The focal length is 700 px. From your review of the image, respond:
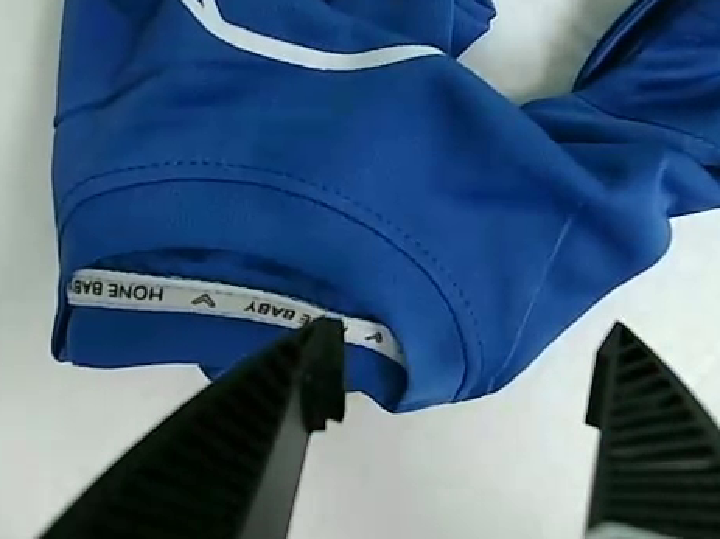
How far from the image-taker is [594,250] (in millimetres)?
174

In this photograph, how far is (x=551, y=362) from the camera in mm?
214

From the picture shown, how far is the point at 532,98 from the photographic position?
0.199 meters

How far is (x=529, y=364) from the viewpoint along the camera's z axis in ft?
0.644

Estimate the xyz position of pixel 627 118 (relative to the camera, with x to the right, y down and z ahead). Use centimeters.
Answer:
(6.8, -3.8, 17.5)

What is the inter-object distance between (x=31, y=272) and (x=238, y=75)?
107 mm

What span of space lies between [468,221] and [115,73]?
0.326ft

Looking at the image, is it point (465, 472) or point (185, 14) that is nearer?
point (185, 14)

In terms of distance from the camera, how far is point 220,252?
0.175 metres

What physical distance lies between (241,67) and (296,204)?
0.036m

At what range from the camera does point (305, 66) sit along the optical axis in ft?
0.566

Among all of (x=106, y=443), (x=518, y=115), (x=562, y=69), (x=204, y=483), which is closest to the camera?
(x=204, y=483)

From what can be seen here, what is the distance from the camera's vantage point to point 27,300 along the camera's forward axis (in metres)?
0.232

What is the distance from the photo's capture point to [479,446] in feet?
0.730

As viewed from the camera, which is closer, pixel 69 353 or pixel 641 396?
pixel 641 396

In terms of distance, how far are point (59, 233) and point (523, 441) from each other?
0.148m

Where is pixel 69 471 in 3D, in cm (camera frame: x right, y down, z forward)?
(-9.8, 6.8, 24.2)
